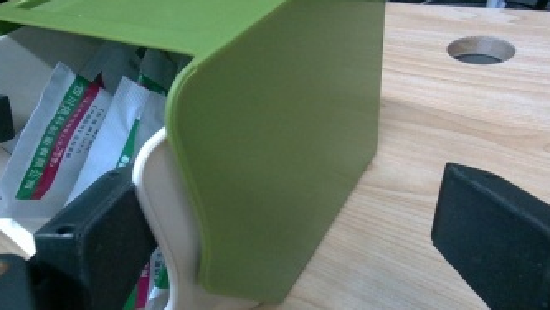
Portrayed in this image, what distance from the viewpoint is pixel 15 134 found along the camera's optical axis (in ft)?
0.533

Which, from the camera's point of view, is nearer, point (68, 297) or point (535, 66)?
point (68, 297)

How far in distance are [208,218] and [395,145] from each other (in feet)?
0.567

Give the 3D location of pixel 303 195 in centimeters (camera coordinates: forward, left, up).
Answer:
(15.3, -1.2, -1.7)

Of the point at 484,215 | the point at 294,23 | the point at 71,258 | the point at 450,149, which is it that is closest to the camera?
the point at 71,258

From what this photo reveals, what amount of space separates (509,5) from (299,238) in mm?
1894

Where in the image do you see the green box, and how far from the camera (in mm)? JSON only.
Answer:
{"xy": [281, 134], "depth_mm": 123}

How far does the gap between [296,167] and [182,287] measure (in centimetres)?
6.3

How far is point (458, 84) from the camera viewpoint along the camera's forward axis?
0.273 metres

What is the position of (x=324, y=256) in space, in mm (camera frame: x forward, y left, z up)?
(184, -25, -52)

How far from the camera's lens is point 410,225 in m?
0.190

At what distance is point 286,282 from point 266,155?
7.5 cm

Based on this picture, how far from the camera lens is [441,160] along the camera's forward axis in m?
0.220

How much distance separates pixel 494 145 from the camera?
8.76 inches

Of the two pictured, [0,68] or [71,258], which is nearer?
[71,258]

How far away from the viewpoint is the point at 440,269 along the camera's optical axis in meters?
0.170

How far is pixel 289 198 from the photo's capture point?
5.59 inches

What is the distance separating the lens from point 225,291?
0.110 metres
